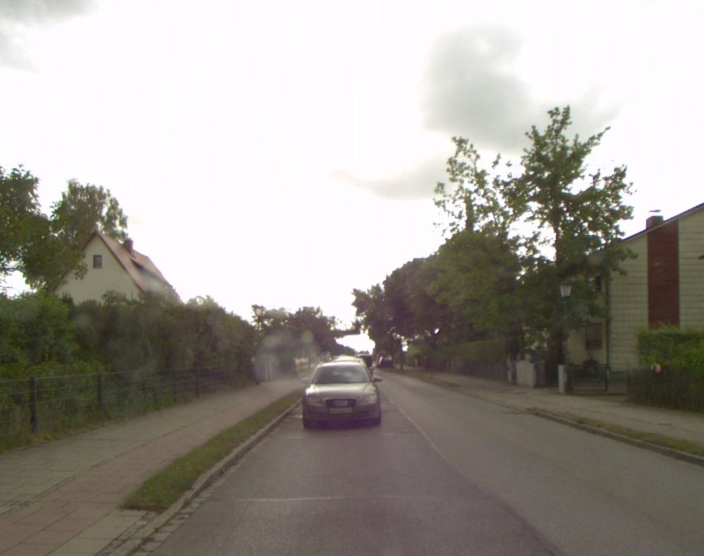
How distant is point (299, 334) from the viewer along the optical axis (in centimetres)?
3865

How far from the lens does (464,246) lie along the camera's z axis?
1138 inches

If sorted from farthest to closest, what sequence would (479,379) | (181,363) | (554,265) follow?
(479,379), (554,265), (181,363)

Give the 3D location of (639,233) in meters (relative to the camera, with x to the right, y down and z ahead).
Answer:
(13.68, -1.91, 27.77)

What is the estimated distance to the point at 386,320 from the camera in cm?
5700

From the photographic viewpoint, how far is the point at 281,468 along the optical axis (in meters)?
8.23

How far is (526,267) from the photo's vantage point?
30743mm

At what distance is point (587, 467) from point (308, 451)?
15.3ft

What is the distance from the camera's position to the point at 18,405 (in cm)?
953

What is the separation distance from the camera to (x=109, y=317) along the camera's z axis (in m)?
14.5

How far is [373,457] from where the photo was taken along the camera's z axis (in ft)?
29.4

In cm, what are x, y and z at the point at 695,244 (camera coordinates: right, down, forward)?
(1650, -141, 2807)

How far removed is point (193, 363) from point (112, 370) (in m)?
6.16

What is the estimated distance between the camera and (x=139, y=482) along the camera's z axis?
6876 millimetres

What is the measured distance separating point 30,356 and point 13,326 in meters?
0.78

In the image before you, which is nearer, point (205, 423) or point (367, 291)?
point (205, 423)

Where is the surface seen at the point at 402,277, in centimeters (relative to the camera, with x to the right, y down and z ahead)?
(565, 24, 6544)

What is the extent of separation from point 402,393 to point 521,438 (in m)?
13.3

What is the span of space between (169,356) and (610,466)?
13.1 m

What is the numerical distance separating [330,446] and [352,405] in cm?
142

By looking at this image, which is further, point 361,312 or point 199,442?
point 361,312

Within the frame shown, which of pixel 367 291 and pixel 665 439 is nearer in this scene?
pixel 665 439

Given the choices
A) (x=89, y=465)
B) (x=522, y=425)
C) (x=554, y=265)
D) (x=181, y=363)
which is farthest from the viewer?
(x=554, y=265)
